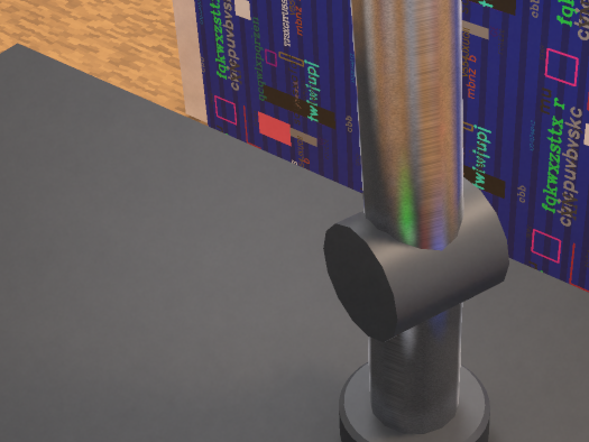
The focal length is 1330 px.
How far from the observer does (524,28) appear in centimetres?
140.3

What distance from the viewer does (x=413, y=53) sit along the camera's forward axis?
2.530 feet

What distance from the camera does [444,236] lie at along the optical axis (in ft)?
2.813

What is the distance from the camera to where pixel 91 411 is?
1045mm

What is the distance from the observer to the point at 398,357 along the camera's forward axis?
920 mm

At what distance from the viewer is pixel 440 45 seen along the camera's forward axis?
774 millimetres

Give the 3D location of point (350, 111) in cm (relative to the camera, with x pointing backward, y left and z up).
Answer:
(-164.5, -6.9, 13.5)

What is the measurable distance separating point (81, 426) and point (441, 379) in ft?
0.947

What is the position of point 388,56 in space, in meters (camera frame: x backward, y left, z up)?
(-0.775, -0.055, 0.096)

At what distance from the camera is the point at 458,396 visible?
97.9 cm

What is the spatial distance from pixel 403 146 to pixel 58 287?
45.4 cm

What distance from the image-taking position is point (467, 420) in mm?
974

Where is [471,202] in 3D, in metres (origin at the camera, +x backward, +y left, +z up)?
(-0.880, -0.117, 0.012)

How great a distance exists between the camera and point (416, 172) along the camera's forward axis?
32.32 inches
